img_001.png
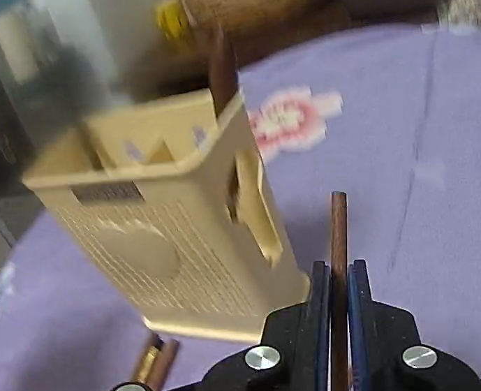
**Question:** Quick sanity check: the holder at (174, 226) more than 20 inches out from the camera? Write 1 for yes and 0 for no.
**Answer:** 0

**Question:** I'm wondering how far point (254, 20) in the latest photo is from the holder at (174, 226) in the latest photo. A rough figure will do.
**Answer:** About 29 inches, straight-line.

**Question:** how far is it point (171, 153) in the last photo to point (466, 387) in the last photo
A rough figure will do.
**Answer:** 9 inches

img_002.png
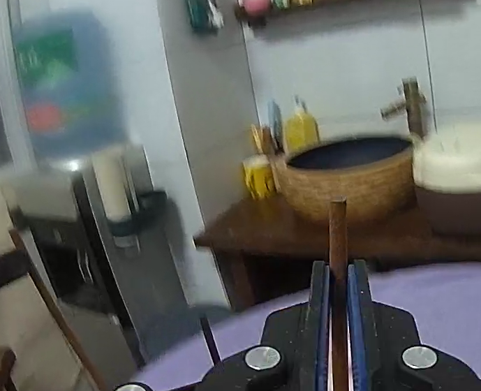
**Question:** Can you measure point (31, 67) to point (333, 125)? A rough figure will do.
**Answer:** approx 36 inches

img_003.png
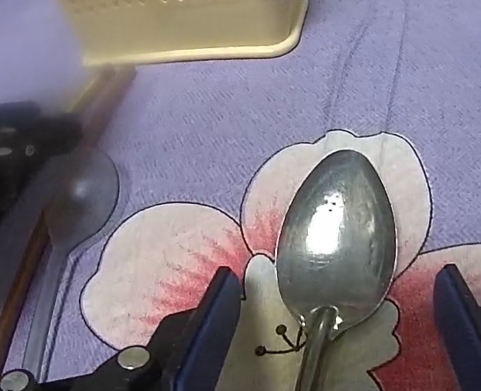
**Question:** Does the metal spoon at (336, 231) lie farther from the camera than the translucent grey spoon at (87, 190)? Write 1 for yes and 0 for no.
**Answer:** 0

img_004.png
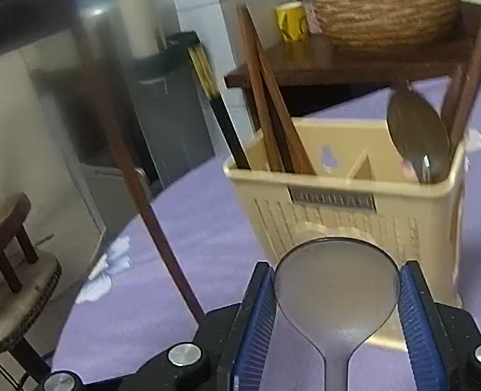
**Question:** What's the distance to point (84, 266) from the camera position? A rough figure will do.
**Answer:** It's 52 inches away.

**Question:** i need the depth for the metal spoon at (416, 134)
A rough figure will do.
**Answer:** Its depth is about 9 inches.

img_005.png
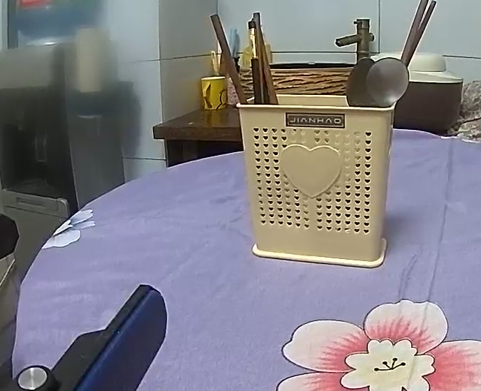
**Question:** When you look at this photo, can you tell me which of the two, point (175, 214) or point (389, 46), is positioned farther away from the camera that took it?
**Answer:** That would be point (389, 46).

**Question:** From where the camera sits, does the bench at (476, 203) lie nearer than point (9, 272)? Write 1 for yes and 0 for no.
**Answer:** 1

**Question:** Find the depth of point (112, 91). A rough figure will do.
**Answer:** Approximately 44 inches.

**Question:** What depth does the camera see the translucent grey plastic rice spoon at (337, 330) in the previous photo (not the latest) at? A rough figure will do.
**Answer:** The depth is 4 inches.

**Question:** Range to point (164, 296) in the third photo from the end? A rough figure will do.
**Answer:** Point (164, 296) in the third photo from the end sits about 6 inches away.

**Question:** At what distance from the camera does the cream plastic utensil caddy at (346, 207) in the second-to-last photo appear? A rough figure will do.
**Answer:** Roughly 9 inches.

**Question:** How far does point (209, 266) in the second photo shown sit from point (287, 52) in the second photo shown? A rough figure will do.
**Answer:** I get 28 inches.

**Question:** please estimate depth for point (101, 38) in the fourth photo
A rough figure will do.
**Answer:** Around 37 inches.

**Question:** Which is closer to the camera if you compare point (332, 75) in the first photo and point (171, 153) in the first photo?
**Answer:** point (171, 153) in the first photo

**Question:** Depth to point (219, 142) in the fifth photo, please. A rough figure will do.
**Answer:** That's 47 inches.

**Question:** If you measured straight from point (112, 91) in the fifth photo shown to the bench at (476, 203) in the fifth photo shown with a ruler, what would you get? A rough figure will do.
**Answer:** Close to 37 inches.

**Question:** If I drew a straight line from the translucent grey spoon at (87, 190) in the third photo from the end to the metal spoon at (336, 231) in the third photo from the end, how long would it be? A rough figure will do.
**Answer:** 4 inches or so.

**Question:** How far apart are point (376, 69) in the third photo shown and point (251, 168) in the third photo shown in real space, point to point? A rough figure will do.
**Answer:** approx 3 inches

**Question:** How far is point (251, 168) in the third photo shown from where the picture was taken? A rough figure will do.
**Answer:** It's roughly 6 inches from the lens.

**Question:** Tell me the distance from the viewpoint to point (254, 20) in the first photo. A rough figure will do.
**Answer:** Somewhere near 33 inches.

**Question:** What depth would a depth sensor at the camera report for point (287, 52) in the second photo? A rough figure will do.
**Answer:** I'd estimate 52 inches.

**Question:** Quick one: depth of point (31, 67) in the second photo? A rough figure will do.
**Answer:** About 39 inches from the camera.

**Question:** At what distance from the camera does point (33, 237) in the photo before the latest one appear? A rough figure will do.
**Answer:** It's 46 inches away.

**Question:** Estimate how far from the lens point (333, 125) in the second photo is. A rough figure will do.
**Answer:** I'd say 52 inches.

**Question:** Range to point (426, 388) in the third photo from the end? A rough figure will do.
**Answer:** 4 inches or so.

